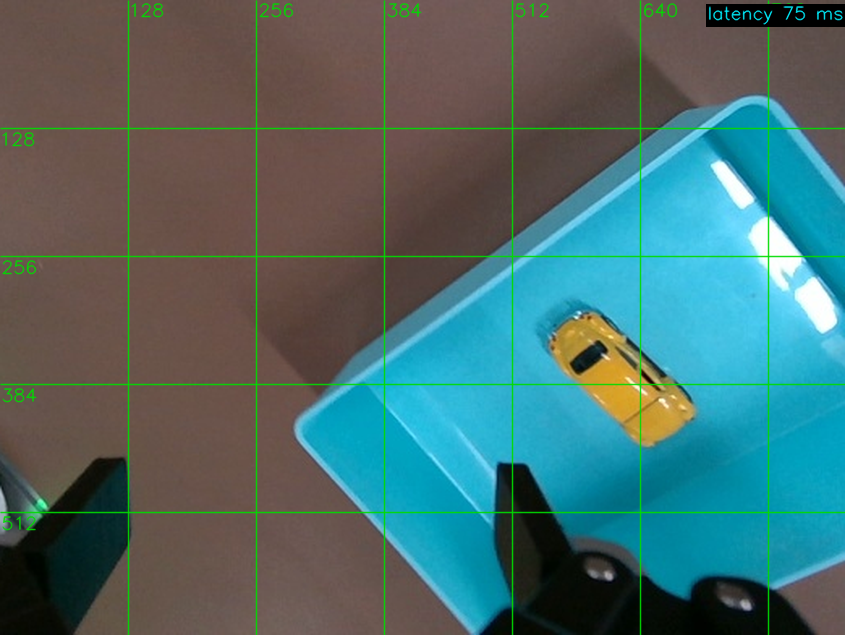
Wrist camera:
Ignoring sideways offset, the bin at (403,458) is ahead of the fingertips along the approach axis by twenty-nine centimetres.
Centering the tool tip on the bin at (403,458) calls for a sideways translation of five centimetres right.
